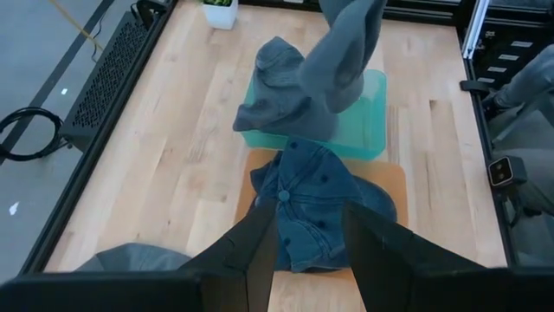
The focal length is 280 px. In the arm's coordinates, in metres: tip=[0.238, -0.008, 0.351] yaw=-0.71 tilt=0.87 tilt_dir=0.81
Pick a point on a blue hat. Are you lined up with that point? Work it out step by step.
Blue hat: pixel (306, 178)
Spot straight below the gripper: (274, 289)
Offset right in the picture: about 0.041 m
Offset up in the picture: about 0.136 m
Picture right, in the arm's axes = (cos(yaw), sin(yaw)) = (cos(-0.71), sin(-0.71)) = (0.758, -0.652)
Picture up, in the arm's axes = (-sin(yaw), cos(yaw)) = (0.652, 0.758)
Move = offset right * picture right + offset up * picture up = 0.041 * (0.758, -0.652) + 0.136 * (0.652, 0.758) = (0.120, 0.076) m
Goal = tip + move = (0.238, -0.008) + (0.120, 0.076) = (0.358, 0.068) m
Length of the move = sqrt(0.120^2 + 0.076^2) = 0.142 m
Lined up (within 0.02 m)? 0.142 >= 0.02, so no
